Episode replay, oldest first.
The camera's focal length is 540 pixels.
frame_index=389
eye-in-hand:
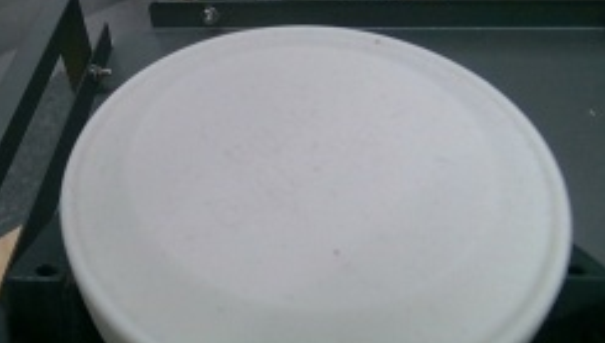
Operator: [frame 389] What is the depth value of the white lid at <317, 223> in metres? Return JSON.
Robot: {"estimate_m": 0.063}
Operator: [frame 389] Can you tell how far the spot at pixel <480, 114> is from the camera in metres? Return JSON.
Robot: {"estimate_m": 0.077}
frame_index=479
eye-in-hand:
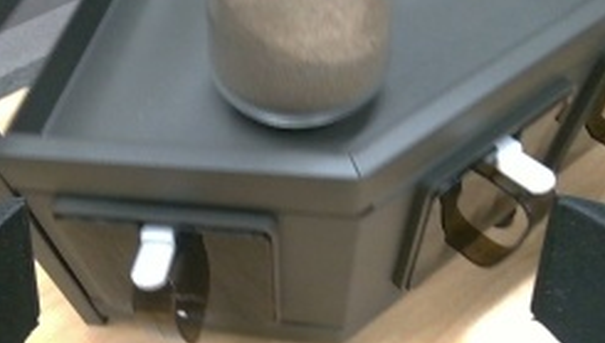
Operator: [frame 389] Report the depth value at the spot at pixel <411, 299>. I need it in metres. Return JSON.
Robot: {"estimate_m": 0.058}
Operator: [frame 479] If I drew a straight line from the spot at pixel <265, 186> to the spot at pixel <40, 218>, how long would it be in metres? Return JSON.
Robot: {"estimate_m": 0.089}
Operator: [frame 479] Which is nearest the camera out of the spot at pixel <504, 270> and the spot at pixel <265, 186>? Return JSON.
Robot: {"estimate": "spot at pixel <265, 186>"}
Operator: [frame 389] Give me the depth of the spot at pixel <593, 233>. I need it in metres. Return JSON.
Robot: {"estimate_m": 0.237}
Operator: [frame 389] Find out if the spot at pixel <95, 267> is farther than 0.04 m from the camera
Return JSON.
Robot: {"estimate": true}
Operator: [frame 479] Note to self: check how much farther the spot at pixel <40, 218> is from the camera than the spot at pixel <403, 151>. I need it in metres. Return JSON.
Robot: {"estimate_m": 0.026}
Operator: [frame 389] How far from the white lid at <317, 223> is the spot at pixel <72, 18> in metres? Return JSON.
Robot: {"estimate_m": 0.223}
